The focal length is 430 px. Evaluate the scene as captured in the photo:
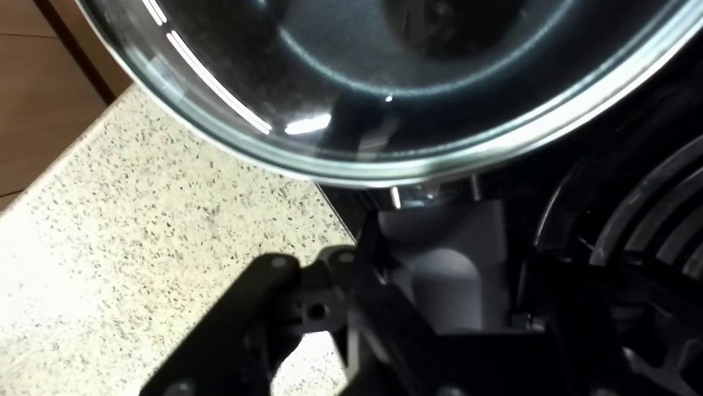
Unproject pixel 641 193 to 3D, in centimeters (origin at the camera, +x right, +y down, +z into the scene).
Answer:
(12.5, -0.2, 18.7)

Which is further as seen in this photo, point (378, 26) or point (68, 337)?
point (68, 337)

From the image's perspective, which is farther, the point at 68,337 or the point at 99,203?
the point at 68,337

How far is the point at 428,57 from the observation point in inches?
7.23

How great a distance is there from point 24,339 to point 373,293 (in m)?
0.481

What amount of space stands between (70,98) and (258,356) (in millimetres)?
1268

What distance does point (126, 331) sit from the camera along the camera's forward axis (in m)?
0.383

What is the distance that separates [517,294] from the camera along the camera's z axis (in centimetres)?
14.6

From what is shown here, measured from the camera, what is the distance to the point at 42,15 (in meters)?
1.153

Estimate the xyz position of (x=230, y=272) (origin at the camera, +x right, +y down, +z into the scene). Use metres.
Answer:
(-0.093, 0.057, 0.331)

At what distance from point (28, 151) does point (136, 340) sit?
0.824m

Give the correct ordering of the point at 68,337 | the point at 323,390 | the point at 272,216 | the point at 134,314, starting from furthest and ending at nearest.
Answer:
the point at 68,337, the point at 134,314, the point at 323,390, the point at 272,216

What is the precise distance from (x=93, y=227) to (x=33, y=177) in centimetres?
77.1

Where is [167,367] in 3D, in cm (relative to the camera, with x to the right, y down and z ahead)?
(-3.6, 3.3, 8.4)

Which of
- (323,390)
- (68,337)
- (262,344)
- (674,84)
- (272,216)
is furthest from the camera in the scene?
(68,337)

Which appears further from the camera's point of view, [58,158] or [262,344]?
[58,158]

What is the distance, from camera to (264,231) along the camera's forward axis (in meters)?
0.311

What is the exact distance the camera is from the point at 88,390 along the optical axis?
42.2 centimetres

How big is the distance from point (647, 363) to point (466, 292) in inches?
1.93

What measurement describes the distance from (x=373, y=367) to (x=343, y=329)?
0.61 inches

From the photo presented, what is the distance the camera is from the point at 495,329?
0.437 feet

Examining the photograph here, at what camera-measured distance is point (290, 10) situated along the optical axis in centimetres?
18.7

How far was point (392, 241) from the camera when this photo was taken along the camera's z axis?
0.138m
